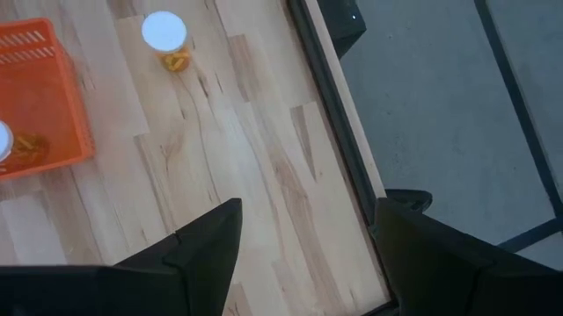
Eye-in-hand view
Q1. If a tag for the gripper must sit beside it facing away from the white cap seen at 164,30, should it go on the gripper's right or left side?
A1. right

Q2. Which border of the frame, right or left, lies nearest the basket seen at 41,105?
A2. left

